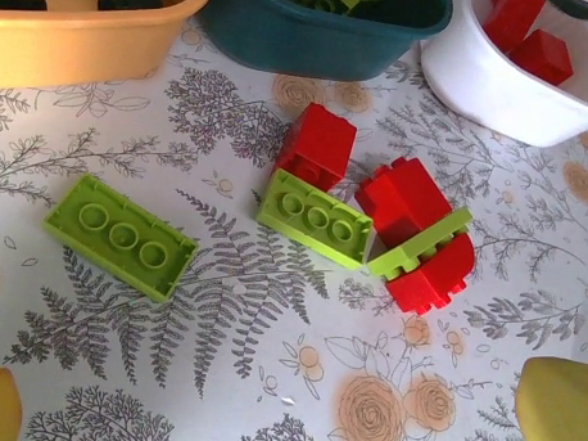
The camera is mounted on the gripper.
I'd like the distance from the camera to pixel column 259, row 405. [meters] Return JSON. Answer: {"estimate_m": 0.235}
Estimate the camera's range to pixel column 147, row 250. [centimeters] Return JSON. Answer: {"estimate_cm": 22.8}
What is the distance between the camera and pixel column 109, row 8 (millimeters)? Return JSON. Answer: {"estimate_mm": 260}
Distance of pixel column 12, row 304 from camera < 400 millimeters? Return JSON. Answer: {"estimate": true}
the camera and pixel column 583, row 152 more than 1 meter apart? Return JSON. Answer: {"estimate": false}
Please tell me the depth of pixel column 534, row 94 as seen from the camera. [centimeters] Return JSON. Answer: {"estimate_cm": 34.3}
